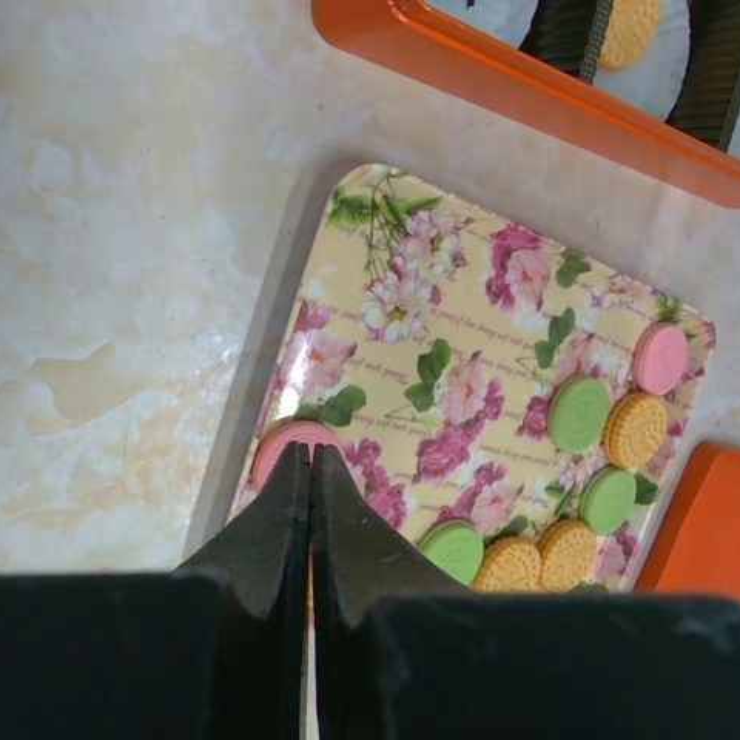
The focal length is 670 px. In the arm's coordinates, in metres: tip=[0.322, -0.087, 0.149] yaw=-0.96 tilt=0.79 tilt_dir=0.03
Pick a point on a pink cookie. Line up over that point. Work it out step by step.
Pink cookie: pixel (662, 350)
Going straight down, the gripper lands at: (149, 350)
Error right in the picture ≈ 0.310 m
Error up in the picture ≈ -0.029 m
Picture right, in the arm's axes = (cos(yaw), sin(yaw)) = (cos(-0.96), sin(-0.96)) = (0.574, -0.819)
Picture up, in the arm's axes = (-sin(yaw), cos(yaw)) = (0.819, 0.574)
Move = error right * picture right + error up * picture up = 0.310 * (0.574, -0.819) + (-0.029) * (0.819, 0.574) = (0.154, -0.271) m
Goal = tip + move = (0.322, -0.087) + (0.154, -0.271) = (0.476, -0.358) m
Length of the move = sqrt(0.154^2 + (-0.271)^2) = 0.312 m
Lined up before the move (within 0.02 m)? 0.312 >= 0.02, so no
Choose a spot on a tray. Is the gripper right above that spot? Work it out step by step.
Tray: pixel (452, 312)
Going straight down, the gripper lands at: (149, 350)
Error right in the picture ≈ 0.148 m
Error up in the picture ≈ 0.005 m
Picture right, in the arm's axes = (cos(yaw), sin(yaw)) = (cos(-0.96), sin(-0.96)) = (0.574, -0.819)
Picture up, in the arm's axes = (-sin(yaw), cos(yaw)) = (0.819, 0.574)
Move = error right * picture right + error up * picture up = 0.148 * (0.574, -0.819) + 0.005 * (0.819, 0.574) = (0.089, -0.118) m
Goal = tip + move = (0.322, -0.087) + (0.089, -0.118) = (0.411, -0.205) m
Length of the move = sqrt(0.089^2 + (-0.118)^2) = 0.148 m
Lined up (within 0.02 m)? 0.148 >= 0.02, so no
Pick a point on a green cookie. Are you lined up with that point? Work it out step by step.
Green cookie: pixel (580, 407)
Going straight down, the gripper lands at: (149, 350)
Error right in the picture ≈ 0.240 m
Error up in the picture ≈ -0.055 m
Picture right, in the arm's axes = (cos(yaw), sin(yaw)) = (cos(-0.96), sin(-0.96)) = (0.574, -0.819)
Picture up, in the arm's axes = (-sin(yaw), cos(yaw)) = (0.819, 0.574)
Move = error right * picture right + error up * picture up = 0.240 * (0.574, -0.819) + (-0.055) * (0.819, 0.574) = (0.093, -0.228) m
Goal = tip + move = (0.322, -0.087) + (0.093, -0.228) = (0.415, -0.315) m
Length of the move = sqrt(0.093^2 + (-0.228)^2) = 0.246 m
Lined up (within 0.02 m)? 0.246 >= 0.02, so no
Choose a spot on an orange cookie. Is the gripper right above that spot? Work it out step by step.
Orange cookie: pixel (511, 561)
Going straight down, the gripper lands at: (149, 350)
Error right in the picture ≈ 0.196 m
Error up in the picture ≈ -0.140 m
Picture right, in the arm's axes = (cos(yaw), sin(yaw)) = (cos(-0.96), sin(-0.96)) = (0.574, -0.819)
Picture up, in the arm's axes = (-sin(yaw), cos(yaw)) = (0.819, 0.574)
Move = error right * picture right + error up * picture up = 0.196 * (0.574, -0.819) + (-0.140) * (0.819, 0.574) = (-0.002, -0.241) m
Goal = tip + move = (0.322, -0.087) + (-0.002, -0.241) = (0.320, -0.328) m
Length of the move = sqrt((-0.002)^2 + (-0.241)^2) = 0.241 m
Lined up (within 0.02 m)? 0.241 >= 0.02, so no
